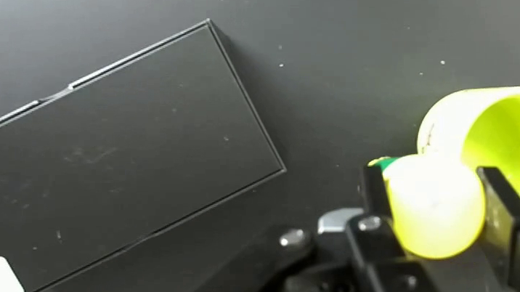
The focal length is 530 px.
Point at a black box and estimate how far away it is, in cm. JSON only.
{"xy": [94, 170], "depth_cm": 31.3}
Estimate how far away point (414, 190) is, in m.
0.164
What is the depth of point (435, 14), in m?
0.401
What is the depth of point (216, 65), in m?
0.314
